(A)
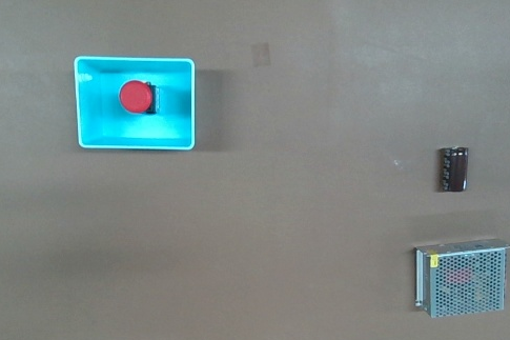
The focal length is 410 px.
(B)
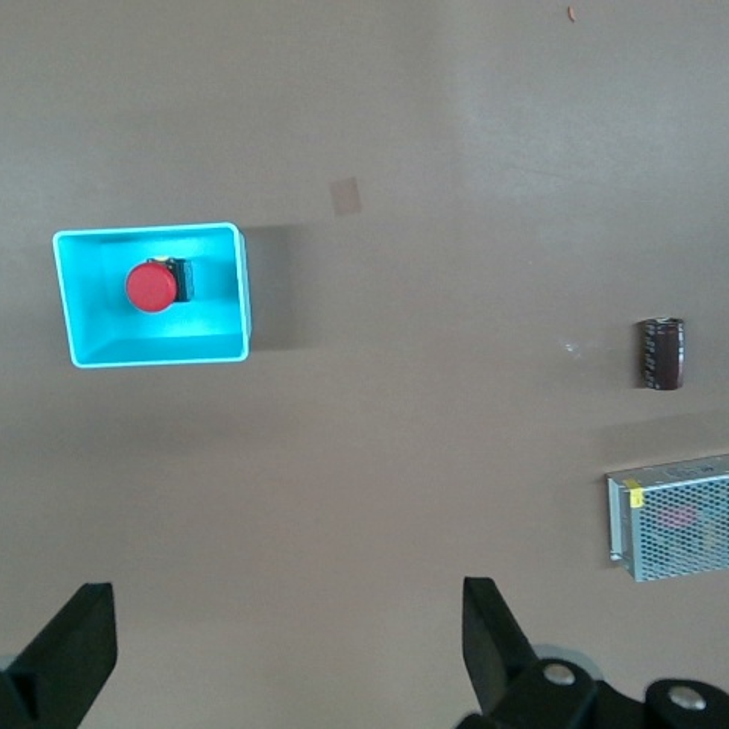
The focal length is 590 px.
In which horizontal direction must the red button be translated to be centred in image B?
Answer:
Right.
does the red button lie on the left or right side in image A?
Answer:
Left.
